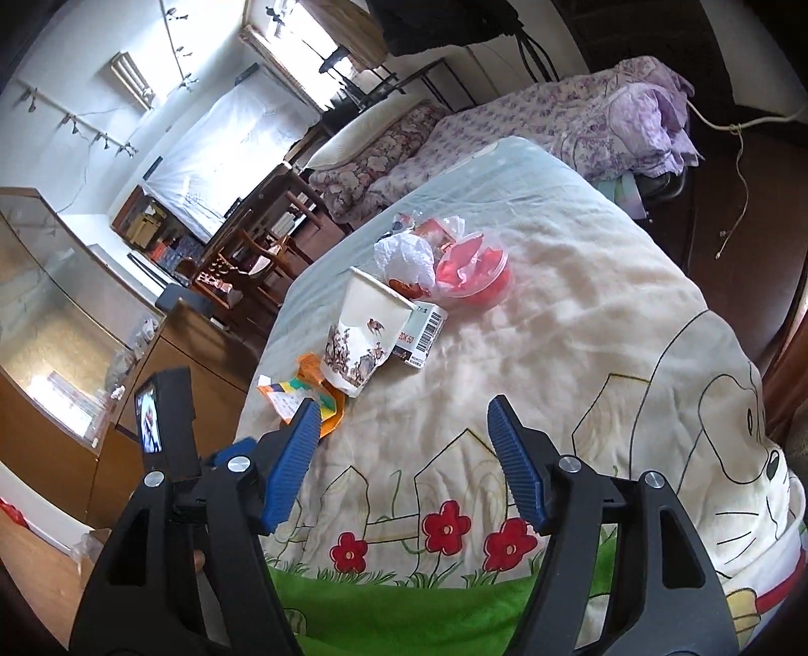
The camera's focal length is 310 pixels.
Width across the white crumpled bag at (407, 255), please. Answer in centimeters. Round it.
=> 4 centimeters.
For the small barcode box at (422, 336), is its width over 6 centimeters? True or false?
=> False.
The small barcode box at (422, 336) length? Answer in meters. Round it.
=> 0.05 meters.
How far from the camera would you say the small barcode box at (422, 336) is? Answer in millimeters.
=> 215 millimeters.
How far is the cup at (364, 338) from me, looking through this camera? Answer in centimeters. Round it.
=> 22 centimeters.
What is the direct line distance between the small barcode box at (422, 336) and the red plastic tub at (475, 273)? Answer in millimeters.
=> 57 millimeters.
